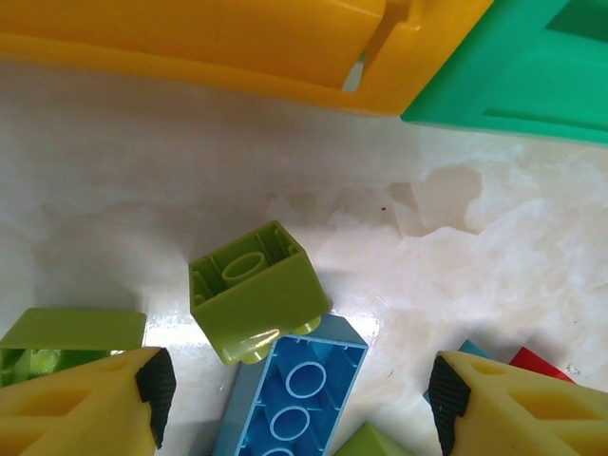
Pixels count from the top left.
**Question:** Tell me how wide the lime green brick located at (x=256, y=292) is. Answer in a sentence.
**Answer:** Measured across, the lime green brick located at (x=256, y=292) comes to 31 mm.

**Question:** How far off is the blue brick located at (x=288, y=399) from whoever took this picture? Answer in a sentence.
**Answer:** The blue brick located at (x=288, y=399) has a depth from the camera of 117 mm.

